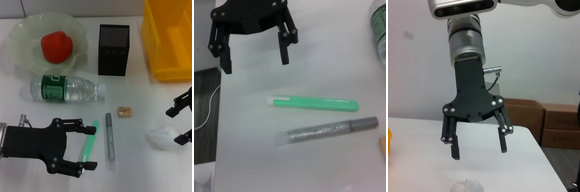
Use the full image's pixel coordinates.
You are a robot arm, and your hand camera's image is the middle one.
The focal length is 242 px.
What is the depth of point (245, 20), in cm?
28.8
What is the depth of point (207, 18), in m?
0.910
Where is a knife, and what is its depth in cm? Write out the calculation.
Pixel: (313, 104)
Opposite edges: (267, 99), (358, 106)
Apparent size = √((358 − 267)² + (106 − 99)²) = 91 px
Actual size ≈ 13.0 cm
Depth = focal length × actual size / apparent size = 242 × 13.0 / 91 = 34.6 cm
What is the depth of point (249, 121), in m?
0.359
